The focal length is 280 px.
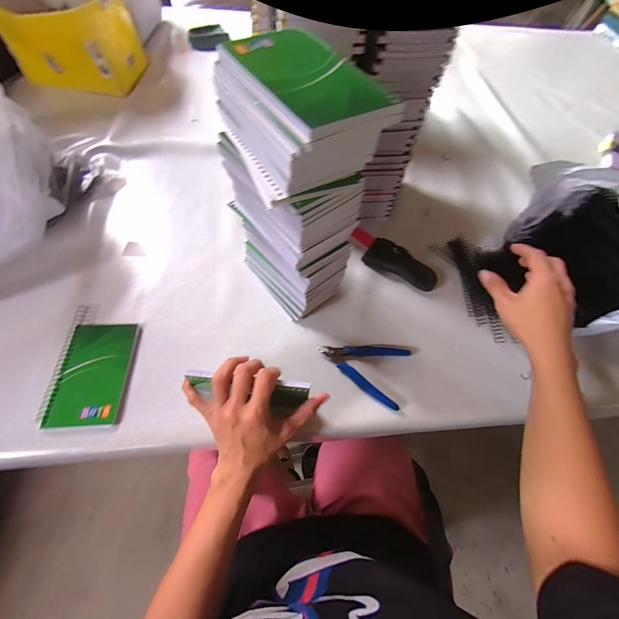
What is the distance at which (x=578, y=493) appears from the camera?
24.6 cm

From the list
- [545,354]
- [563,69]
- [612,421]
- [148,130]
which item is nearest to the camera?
[545,354]

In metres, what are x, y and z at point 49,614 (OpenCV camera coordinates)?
(-0.751, 0.881, 0.805)

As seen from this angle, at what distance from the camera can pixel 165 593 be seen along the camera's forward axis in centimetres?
25.8

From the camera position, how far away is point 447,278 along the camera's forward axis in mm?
455

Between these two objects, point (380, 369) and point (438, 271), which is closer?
point (380, 369)

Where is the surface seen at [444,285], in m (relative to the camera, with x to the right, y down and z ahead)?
(0.217, -0.039, 0.450)

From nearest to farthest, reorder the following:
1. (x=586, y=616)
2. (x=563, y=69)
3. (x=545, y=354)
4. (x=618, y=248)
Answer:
(x=586, y=616) < (x=545, y=354) < (x=618, y=248) < (x=563, y=69)

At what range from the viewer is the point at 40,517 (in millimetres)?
892

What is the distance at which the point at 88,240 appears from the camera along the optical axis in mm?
443

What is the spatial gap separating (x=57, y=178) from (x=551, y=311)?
718 mm

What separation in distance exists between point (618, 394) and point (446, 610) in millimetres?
372

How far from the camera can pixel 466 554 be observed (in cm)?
94.1

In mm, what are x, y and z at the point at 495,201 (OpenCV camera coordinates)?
(364, -211, 546)

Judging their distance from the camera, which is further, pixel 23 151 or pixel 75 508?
pixel 75 508

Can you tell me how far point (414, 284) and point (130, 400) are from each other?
43.0 cm

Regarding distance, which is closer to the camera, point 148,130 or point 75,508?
point 148,130

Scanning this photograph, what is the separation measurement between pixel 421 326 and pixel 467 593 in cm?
105.9

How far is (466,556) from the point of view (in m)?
0.939

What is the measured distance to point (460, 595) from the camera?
2.961 ft

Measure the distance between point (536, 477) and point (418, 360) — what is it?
0.167 meters

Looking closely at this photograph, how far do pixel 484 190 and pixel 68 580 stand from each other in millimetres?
1551

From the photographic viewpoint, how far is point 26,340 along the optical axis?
374mm
